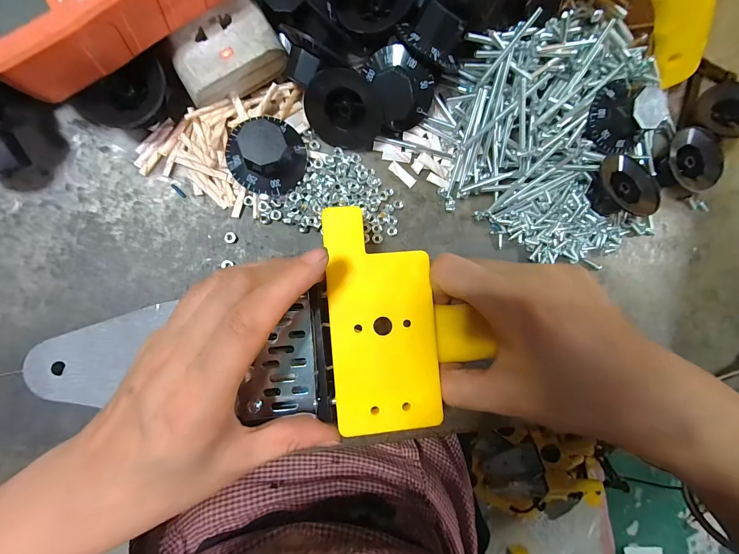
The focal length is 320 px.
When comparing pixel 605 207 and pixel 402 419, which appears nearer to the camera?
pixel 402 419

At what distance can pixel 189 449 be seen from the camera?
12.6cm

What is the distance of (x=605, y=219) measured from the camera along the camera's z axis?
241 millimetres

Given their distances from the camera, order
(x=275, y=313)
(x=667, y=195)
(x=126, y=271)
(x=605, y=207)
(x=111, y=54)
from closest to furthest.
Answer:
(x=275, y=313) → (x=111, y=54) → (x=126, y=271) → (x=605, y=207) → (x=667, y=195)

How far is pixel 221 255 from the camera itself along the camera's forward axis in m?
0.204

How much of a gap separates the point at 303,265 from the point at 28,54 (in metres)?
0.161

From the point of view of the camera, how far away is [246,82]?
0.199m

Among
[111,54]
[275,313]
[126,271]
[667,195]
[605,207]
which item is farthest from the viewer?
[667,195]

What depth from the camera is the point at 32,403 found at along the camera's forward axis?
185 millimetres

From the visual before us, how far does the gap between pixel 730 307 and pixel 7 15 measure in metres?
0.504

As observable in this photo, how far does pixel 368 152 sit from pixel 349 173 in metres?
0.022

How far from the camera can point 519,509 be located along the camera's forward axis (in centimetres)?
93.2

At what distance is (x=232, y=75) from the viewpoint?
186 millimetres

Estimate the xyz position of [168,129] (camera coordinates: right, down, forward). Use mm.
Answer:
(-126, -93, 197)

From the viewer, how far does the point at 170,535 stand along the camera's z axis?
11.19 inches

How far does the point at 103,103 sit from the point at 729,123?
0.440 m

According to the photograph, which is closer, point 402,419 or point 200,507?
point 402,419

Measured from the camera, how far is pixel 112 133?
19.5 centimetres

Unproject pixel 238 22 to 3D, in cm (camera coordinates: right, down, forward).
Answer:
(-7.5, -14.5, 18.0)

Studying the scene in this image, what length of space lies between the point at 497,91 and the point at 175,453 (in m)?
0.262

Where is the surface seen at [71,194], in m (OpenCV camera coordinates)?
(-0.182, -0.051, 0.192)

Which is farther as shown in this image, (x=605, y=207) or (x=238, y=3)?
(x=605, y=207)

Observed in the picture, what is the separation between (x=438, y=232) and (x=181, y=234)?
0.172 m
